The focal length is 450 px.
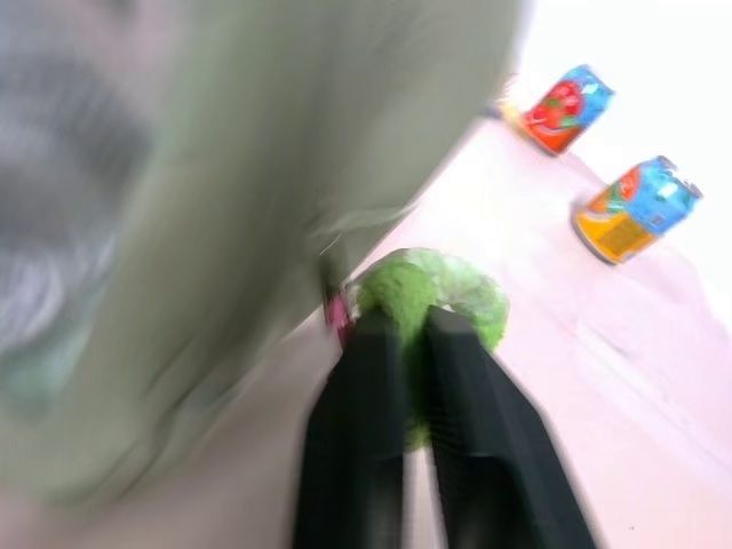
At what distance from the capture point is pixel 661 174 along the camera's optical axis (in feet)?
1.18

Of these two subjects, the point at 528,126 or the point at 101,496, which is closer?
the point at 101,496

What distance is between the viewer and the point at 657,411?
0.29 metres

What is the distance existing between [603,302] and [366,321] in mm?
321

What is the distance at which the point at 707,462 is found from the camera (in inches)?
11.23

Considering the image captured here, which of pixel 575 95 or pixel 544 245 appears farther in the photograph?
pixel 575 95

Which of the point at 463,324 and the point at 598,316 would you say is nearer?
the point at 463,324

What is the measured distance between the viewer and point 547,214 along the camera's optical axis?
0.39 metres

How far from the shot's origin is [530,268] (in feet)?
1.04

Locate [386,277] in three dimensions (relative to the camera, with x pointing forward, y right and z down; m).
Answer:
(0.091, 0.005, 0.001)

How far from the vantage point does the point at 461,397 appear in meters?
0.07

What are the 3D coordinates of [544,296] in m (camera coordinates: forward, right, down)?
(0.304, 0.124, 0.016)

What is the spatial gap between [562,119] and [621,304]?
0.22m

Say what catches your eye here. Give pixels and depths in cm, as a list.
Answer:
- green plush keychain (429, 304): 9.2 cm

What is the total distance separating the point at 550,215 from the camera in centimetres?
39.5

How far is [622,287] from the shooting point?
38.5 centimetres

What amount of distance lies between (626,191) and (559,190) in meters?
0.08

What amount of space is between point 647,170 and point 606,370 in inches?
7.02
